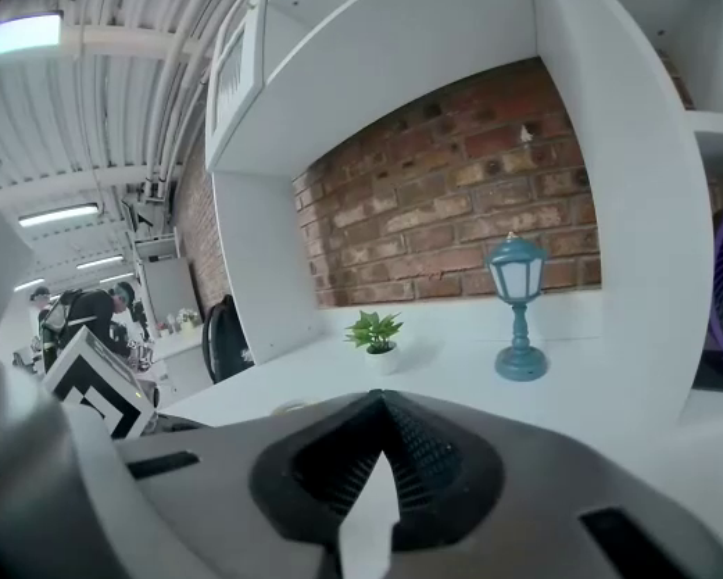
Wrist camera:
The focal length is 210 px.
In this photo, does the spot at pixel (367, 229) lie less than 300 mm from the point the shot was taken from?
Nope

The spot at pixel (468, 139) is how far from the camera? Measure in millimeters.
361 mm

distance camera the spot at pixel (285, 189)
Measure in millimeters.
611 mm

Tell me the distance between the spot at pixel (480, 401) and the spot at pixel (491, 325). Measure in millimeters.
174 mm

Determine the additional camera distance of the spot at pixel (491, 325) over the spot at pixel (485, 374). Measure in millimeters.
80 mm

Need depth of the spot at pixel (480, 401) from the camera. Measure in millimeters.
220 mm

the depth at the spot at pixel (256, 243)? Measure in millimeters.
537 mm

